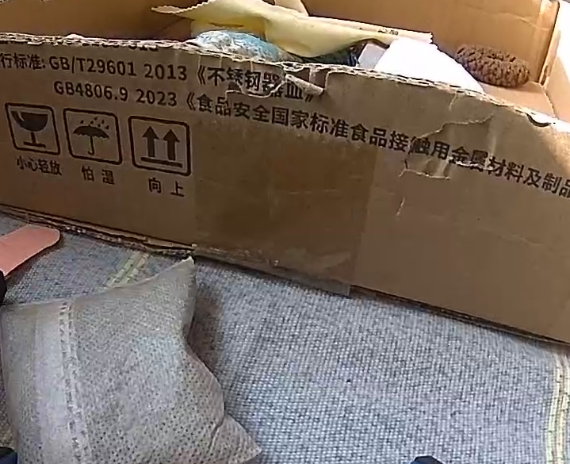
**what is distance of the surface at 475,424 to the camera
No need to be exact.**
16 centimeters.

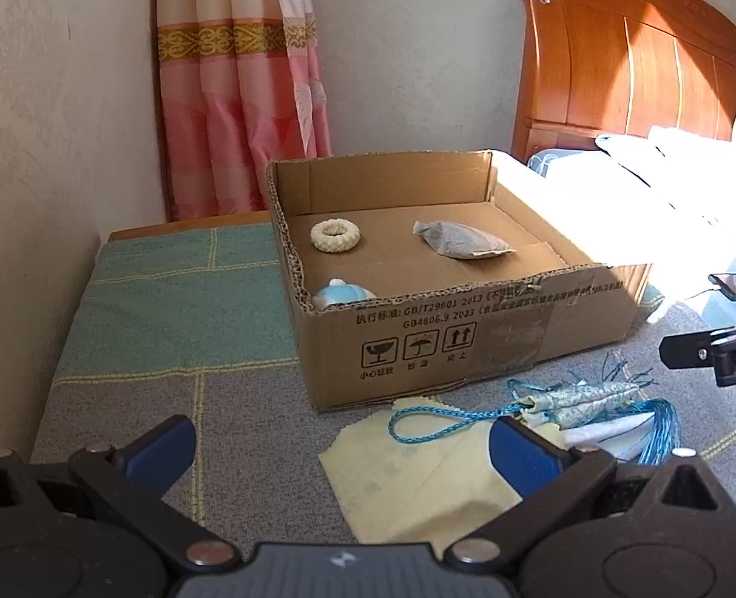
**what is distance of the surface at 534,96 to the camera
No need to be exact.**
107 centimeters.

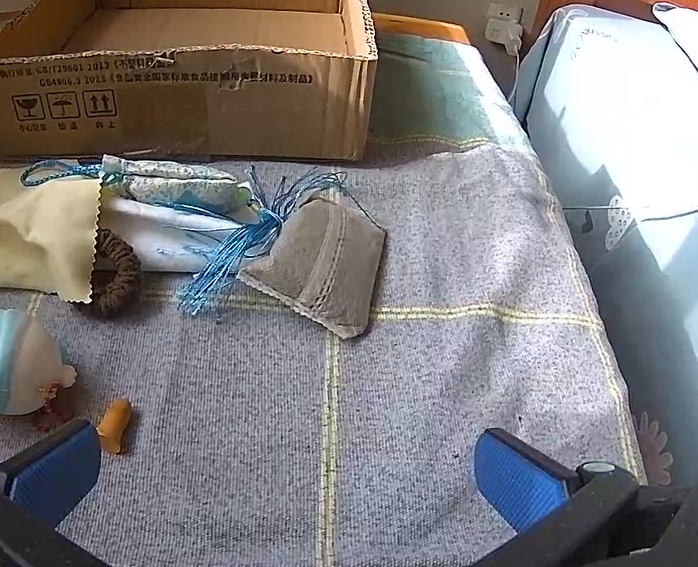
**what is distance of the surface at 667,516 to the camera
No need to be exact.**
8 centimeters.

